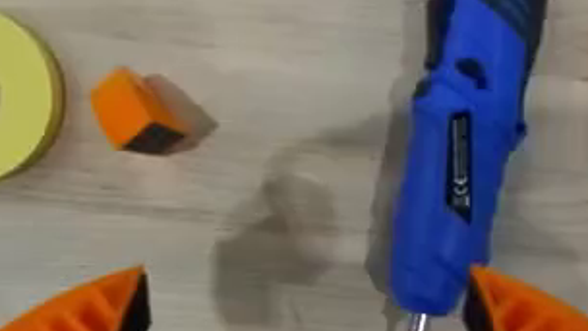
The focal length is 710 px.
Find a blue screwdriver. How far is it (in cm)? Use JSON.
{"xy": [470, 117], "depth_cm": 32.7}
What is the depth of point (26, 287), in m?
0.38
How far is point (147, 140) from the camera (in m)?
0.31
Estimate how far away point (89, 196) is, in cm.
37.7
